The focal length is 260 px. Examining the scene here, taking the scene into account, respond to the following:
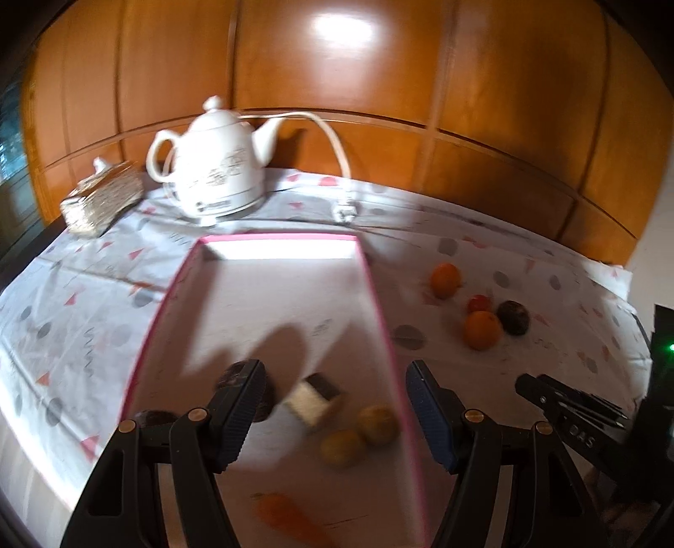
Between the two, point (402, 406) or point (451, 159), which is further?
point (451, 159)

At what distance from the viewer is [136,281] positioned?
0.25 m

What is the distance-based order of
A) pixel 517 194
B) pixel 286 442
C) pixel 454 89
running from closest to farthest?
1. pixel 286 442
2. pixel 454 89
3. pixel 517 194

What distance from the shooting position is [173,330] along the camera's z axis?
0.671 ft

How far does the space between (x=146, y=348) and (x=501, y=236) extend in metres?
0.56

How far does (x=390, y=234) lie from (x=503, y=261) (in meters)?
0.19

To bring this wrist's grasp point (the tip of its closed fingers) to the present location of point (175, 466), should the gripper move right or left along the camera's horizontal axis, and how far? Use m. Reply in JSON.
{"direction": "left", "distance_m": 0.042}

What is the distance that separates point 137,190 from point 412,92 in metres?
0.58

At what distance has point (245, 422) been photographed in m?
0.08

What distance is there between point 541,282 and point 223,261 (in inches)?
19.03

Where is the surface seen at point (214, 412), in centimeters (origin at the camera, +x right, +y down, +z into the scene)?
(-4.1, 4.0, 7.5)

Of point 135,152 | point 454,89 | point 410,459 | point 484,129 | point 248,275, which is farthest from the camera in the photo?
point 135,152

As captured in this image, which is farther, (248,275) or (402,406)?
(248,275)

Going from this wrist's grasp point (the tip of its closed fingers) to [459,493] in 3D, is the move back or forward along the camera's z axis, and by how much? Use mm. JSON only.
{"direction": "back", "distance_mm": 86}

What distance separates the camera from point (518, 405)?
182mm

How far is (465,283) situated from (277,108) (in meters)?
0.44

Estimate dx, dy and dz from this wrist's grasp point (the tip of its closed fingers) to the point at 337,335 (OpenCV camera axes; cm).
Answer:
(0.2, 0.2, 9.2)

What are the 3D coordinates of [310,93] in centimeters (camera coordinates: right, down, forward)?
(-4.3, -36.1, 36.3)

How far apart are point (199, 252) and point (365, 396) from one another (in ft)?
0.77

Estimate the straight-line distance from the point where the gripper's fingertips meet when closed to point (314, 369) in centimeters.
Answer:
7.2

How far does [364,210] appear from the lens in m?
0.42

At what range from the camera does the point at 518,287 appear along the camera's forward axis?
1.059 ft

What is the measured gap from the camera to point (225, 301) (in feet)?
0.78

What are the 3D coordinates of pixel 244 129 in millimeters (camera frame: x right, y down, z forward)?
(-135, -245, 313)

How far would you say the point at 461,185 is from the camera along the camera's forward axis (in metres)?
0.43

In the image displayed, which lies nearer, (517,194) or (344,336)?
(344,336)

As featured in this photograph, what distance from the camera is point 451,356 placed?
220 mm
